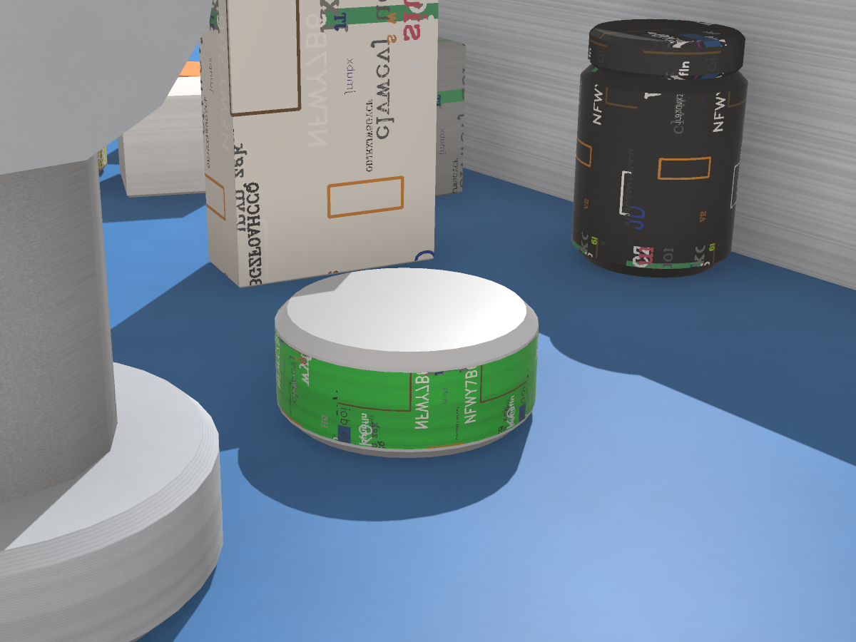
How far off is the can seen at 406,362 from whoever took this picture, in centimeters? Roughly is fine. 40 centimeters
What's the range from the camera to the jar seen at 659,146, in centimeters? Roughly is fine. 55 centimeters
Which is closer to the camera if you compare the spot at 566,207 and the spot at 320,494? the spot at 320,494
